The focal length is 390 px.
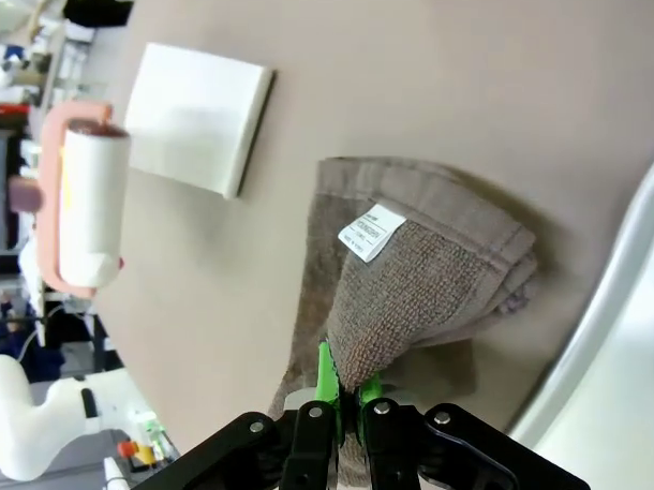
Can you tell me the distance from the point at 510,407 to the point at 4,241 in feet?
1.072

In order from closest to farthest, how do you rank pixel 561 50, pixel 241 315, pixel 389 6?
pixel 561 50
pixel 389 6
pixel 241 315

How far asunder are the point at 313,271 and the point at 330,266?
0.014 m

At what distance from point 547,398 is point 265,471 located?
0.112 meters

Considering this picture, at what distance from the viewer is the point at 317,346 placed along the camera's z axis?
216 mm

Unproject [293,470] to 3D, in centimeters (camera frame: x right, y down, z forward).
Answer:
(-0.8, 5.1, 7.9)

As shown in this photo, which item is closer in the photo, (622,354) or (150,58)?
(622,354)

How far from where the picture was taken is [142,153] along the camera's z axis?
301mm

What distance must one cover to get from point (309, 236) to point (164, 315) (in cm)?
26.5

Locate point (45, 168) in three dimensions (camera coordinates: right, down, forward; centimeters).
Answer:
(-17.9, -4.9, 20.2)

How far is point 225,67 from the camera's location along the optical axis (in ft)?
0.918

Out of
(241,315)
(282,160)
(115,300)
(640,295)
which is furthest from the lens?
(115,300)

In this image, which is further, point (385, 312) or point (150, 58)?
point (150, 58)

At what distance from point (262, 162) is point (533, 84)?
7.76 inches

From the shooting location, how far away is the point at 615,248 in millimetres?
116

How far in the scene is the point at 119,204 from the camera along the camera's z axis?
22.8 cm

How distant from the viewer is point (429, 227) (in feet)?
0.463

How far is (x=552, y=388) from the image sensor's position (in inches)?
5.17

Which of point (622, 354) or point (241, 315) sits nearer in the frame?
point (622, 354)

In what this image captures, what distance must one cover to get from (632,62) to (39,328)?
236.1 centimetres

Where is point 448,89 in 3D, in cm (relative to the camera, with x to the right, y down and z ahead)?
(6.4, -8.2, 18.9)

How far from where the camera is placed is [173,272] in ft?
1.274

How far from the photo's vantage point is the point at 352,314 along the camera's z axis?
13.4 cm
